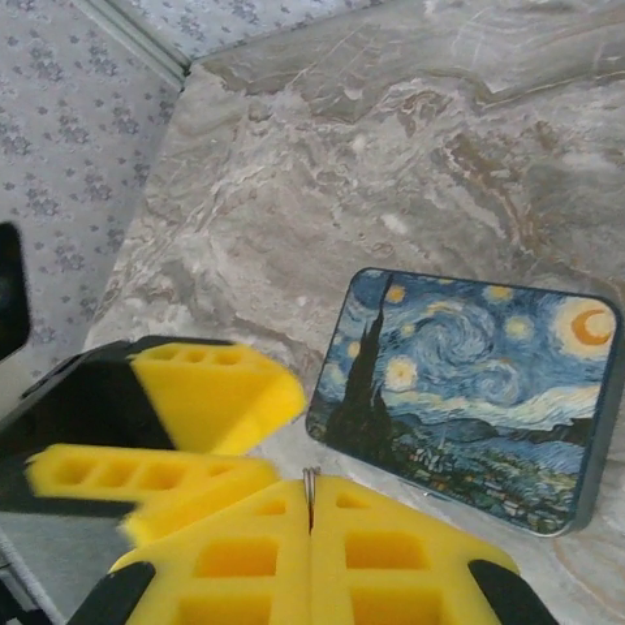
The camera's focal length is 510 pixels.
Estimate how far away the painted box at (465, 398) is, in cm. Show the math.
Real size ≈ 12.8 cm
Edges: (441, 496), (494, 284)
Size in the image = sqrt((494 - 441)^2 + (496 - 284)^2) = 219 px
Depth = focal length * real size / size in the image = 510 * 12.8 / 219 = 29.8 cm
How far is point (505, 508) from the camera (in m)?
0.26
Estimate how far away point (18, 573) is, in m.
0.12
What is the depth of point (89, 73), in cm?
71.4
